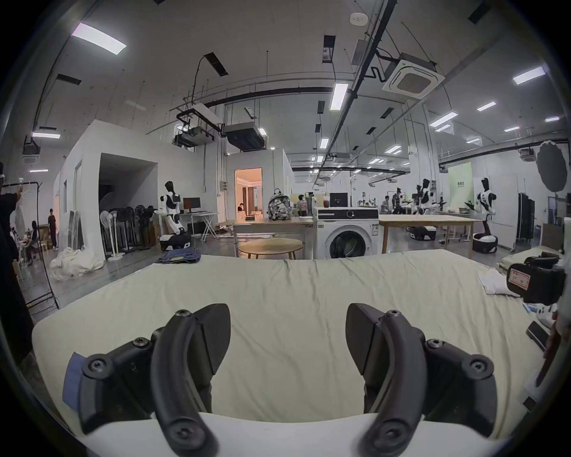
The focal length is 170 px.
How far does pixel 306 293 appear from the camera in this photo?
59.1 centimetres

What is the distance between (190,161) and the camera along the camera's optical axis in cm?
524.9

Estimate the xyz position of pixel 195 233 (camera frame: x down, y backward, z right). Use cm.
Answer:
(15.2, -495.4, -289.4)

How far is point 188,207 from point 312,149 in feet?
22.14

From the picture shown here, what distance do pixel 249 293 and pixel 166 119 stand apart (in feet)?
23.69

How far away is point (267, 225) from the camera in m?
1.61

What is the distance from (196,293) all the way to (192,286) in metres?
0.07

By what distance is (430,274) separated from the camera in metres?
0.59

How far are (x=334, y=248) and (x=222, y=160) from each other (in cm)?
611.2

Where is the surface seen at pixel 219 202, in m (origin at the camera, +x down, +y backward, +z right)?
(-0.996, -6.010, -2.506)

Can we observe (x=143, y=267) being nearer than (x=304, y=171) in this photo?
Yes

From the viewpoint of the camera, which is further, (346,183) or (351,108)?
(346,183)

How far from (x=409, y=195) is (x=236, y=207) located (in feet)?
23.30

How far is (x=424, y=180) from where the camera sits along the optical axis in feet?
10.81

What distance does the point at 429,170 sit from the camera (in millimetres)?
4752

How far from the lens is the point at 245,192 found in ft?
23.70

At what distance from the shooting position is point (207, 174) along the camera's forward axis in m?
5.74

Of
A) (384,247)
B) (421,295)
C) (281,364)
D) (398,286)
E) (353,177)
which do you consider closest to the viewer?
(281,364)

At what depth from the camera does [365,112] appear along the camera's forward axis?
615.1cm

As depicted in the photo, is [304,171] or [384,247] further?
[304,171]

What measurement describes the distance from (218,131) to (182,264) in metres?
5.91

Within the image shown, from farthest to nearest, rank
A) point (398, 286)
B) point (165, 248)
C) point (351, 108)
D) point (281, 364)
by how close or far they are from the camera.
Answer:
point (351, 108) → point (165, 248) → point (398, 286) → point (281, 364)

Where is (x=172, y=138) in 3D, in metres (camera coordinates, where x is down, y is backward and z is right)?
(-3.266, -4.668, -4.069)
